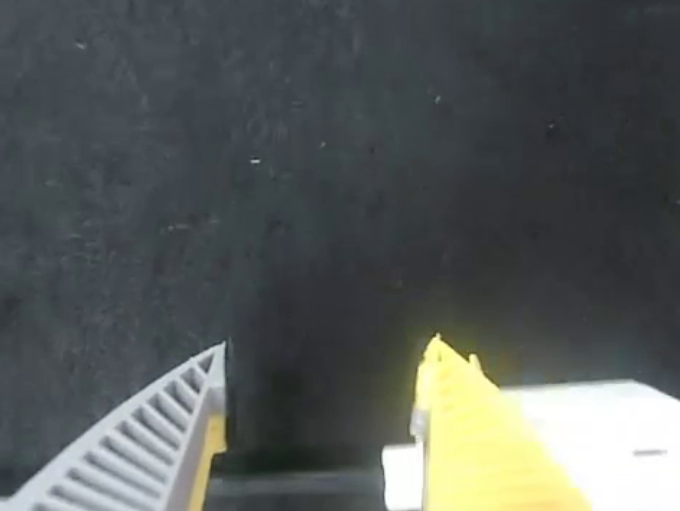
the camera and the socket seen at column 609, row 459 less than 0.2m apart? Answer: yep
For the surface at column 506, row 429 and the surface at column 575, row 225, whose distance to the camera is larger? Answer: the surface at column 575, row 225
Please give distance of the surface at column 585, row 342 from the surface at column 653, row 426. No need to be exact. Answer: 0.02m
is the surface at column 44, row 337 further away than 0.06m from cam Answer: yep
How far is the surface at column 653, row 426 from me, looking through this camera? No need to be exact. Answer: 0.12m
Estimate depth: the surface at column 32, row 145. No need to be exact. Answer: 0.12m
